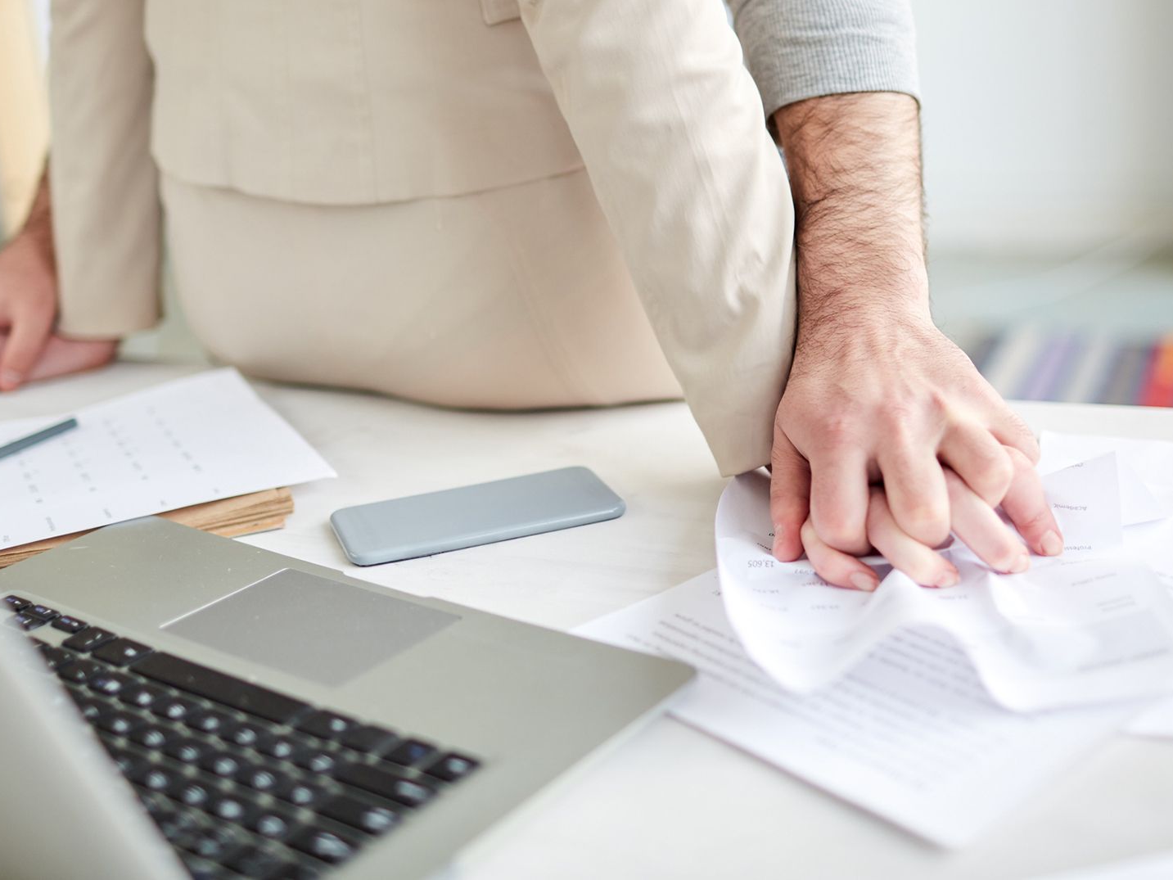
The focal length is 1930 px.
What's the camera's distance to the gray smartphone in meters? Somewhere near 1.015 metres.
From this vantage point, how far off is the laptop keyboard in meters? It's roughly 0.749 metres from the lens.
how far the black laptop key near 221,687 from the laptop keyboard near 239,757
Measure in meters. It comes to 0.057 metres.
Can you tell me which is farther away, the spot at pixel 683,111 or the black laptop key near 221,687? The spot at pixel 683,111 is more distant.
